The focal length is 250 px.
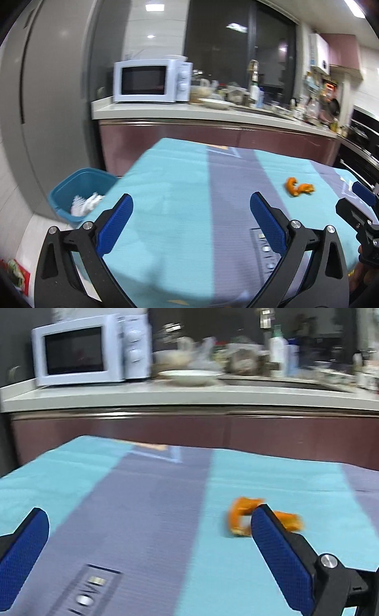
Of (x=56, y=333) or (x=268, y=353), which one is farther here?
(x=268, y=353)

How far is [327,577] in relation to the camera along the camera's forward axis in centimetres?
6.6

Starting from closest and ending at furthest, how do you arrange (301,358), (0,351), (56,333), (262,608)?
1. (262,608)
2. (0,351)
3. (56,333)
4. (301,358)

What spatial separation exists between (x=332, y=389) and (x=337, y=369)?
1.635ft

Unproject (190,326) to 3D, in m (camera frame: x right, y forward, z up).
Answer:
(0.029, 1.246, 0.746)

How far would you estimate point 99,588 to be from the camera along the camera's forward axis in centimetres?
21.1

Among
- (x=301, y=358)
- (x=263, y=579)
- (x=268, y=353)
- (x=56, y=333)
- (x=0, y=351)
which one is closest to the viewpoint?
(x=263, y=579)

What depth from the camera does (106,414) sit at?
2.363ft

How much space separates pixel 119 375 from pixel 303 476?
68.8cm

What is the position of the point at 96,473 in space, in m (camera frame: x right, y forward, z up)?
(-0.163, 0.421, -0.022)

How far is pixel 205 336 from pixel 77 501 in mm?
1236

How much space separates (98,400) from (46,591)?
61.1 centimetres

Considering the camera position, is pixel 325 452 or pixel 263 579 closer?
pixel 263 579

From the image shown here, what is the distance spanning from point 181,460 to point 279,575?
1.297 ft

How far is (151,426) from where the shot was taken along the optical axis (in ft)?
2.453

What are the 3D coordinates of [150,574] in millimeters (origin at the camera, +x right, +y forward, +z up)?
(-36, 235, -116)

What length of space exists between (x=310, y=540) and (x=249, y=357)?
106.9 cm

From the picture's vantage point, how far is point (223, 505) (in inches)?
13.77

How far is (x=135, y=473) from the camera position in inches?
16.81

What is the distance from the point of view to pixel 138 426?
2.439ft

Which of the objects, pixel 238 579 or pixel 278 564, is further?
pixel 238 579

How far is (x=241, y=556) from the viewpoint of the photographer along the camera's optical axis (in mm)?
260

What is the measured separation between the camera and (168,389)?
2.415 ft
